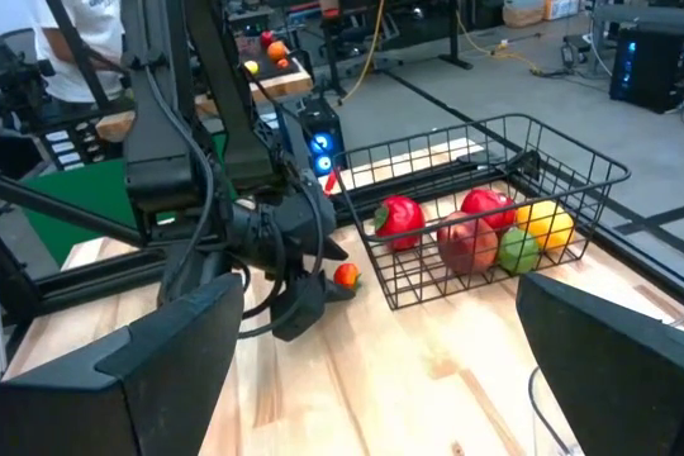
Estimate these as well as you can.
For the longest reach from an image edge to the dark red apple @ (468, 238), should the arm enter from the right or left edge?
left

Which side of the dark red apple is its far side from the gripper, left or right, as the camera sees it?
right

